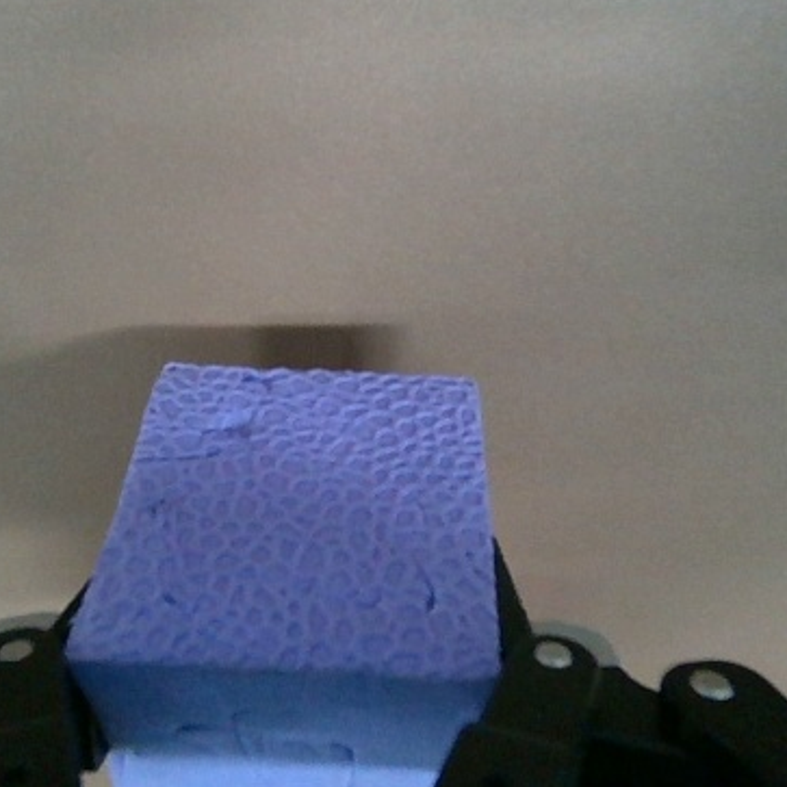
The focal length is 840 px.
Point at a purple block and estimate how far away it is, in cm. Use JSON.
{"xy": [291, 601], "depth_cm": 11.7}
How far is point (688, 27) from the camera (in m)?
0.16
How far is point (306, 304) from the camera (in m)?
0.18
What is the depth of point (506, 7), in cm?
15.4
